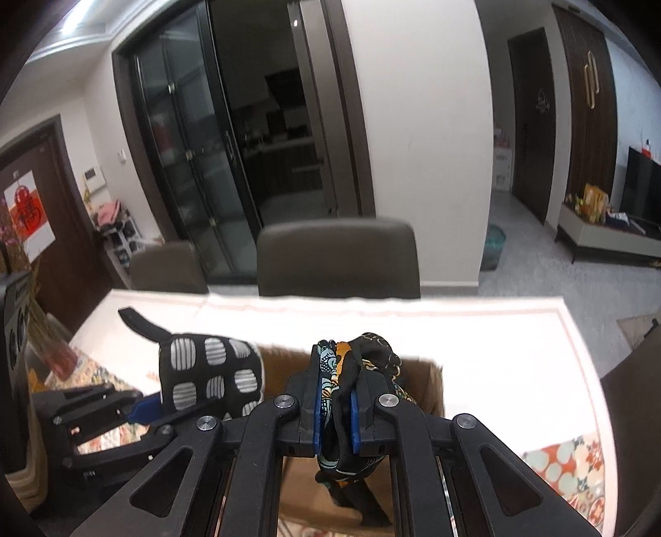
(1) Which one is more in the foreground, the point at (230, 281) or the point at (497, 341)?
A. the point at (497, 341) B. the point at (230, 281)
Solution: A
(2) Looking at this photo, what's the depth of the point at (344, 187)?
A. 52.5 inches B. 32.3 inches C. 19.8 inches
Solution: A
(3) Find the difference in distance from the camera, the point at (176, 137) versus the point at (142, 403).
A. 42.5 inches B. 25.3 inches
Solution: A
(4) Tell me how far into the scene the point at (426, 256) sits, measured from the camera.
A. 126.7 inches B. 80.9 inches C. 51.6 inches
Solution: C
